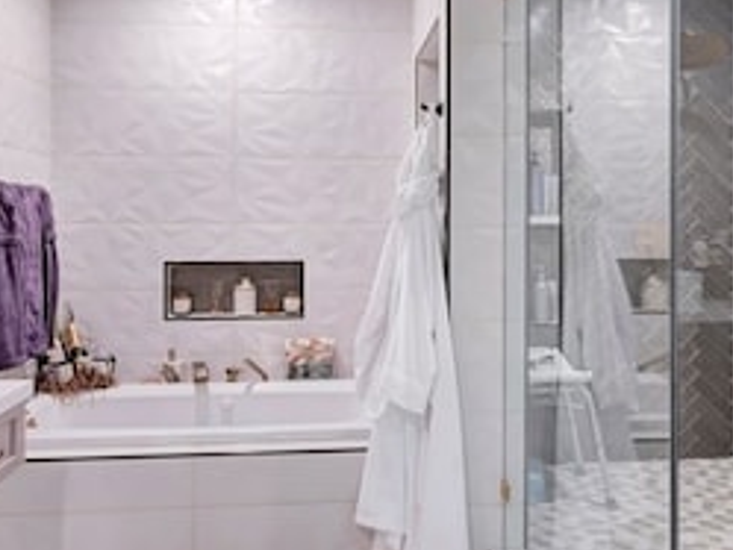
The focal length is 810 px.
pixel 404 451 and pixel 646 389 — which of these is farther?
pixel 404 451

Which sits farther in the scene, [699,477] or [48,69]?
[48,69]

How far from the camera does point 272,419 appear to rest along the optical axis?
3.36 m

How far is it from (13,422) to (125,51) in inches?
80.7

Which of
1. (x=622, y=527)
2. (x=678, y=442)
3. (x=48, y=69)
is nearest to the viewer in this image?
(x=678, y=442)

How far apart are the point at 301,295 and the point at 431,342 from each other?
1263mm

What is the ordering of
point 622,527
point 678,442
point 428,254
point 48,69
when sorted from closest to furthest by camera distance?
point 678,442 → point 622,527 → point 428,254 → point 48,69

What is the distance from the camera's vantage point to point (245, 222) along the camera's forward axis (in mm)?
3674

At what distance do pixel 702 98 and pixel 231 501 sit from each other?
192 centimetres

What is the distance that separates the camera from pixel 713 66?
155cm

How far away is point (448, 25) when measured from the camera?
262 cm

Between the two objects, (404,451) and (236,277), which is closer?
(404,451)

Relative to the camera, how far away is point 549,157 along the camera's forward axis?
91.8 inches

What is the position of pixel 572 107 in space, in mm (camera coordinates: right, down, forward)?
(559, -455, 2132)

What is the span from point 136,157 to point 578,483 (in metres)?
2.41

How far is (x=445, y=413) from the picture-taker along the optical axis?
8.51ft

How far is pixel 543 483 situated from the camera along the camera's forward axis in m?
2.45

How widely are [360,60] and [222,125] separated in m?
0.69

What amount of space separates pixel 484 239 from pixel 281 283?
1.33 meters

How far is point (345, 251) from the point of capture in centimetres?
371

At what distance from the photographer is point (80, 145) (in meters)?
3.60

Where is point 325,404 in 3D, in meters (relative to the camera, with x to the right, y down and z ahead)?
(-0.16, 0.52, 3.33)

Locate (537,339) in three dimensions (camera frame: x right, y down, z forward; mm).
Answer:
(533, 196, 2489)
